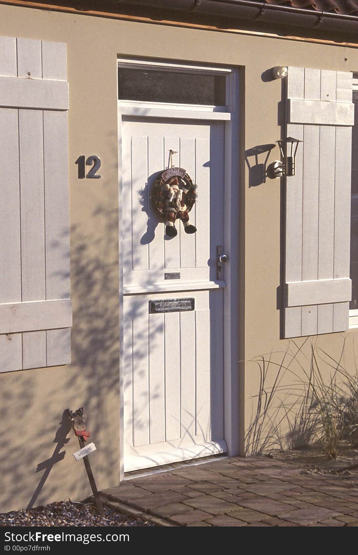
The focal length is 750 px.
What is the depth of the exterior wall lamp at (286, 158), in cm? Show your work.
Edges: (288, 137), (278, 178)
Real size ≈ 33.2 cm
Size in pixels = √((288 - 278)² + (178 - 137)²) = 42 px
Distance from the camera = focal length · real size / size in pixels = 750 · 33.2 / 42 = 592.9 cm
